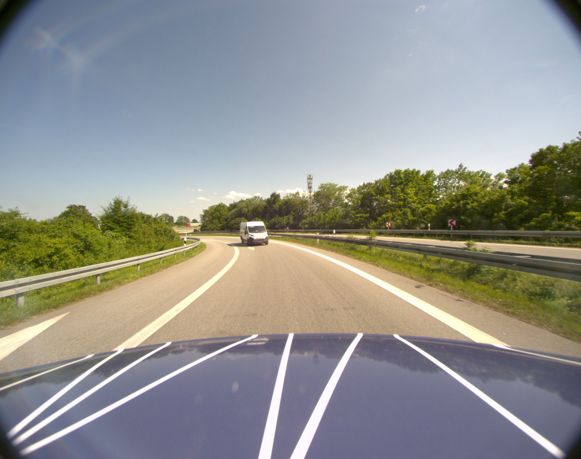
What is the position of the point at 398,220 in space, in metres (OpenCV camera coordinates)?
(13.68, -1.45, 26.04)

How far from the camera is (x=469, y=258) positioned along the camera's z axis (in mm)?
5312

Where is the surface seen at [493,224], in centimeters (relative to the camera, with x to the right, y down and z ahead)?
(1481, -53, 1500)

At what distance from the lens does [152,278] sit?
8119mm

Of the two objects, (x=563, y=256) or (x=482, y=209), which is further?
(x=482, y=209)

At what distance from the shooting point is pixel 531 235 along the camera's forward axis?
11694 millimetres

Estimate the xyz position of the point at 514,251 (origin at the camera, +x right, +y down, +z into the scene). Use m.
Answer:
(11.11, 1.00, 10.18)

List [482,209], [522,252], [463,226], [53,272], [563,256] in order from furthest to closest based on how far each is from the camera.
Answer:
1. [463,226]
2. [482,209]
3. [522,252]
4. [563,256]
5. [53,272]

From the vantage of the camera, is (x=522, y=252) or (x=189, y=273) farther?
(x=522, y=252)

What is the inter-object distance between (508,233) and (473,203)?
6602mm

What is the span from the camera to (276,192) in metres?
66.9

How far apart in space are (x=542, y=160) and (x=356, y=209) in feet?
66.7

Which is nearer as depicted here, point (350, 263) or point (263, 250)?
point (350, 263)

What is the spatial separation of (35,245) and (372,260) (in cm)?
1401

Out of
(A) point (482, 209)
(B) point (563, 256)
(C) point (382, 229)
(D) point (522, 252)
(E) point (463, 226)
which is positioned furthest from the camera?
(C) point (382, 229)

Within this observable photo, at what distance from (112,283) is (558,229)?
23.7 m

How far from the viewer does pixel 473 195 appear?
18.1 m

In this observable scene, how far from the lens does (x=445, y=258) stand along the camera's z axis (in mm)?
6209

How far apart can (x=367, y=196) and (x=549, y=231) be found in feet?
69.7

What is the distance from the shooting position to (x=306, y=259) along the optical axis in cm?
1060

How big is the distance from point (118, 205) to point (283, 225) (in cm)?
3748

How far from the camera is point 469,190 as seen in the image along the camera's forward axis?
1865 cm

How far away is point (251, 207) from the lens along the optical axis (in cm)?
7286
